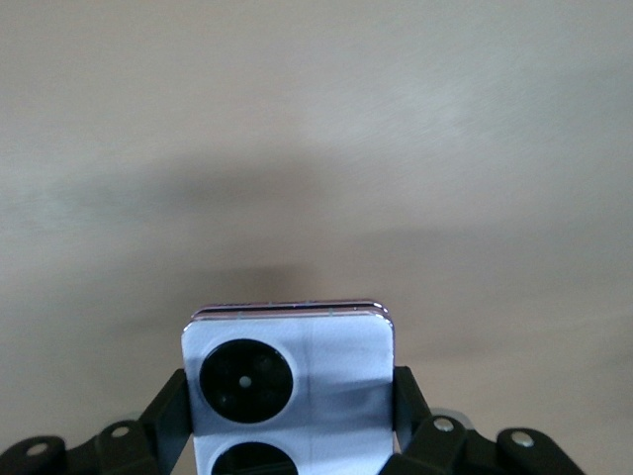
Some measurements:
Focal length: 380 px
distance camera to point <323, 257>: 23.0 centimetres
distance camera to point <413, 269>: 23.1 centimetres
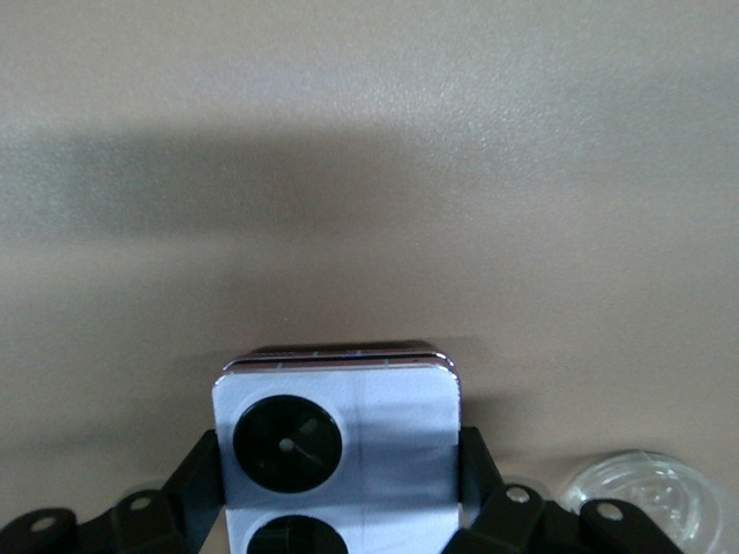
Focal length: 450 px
distance camera to point <378, 296>: 13.5 centimetres
distance camera to point <644, 414>: 14.8 centimetres
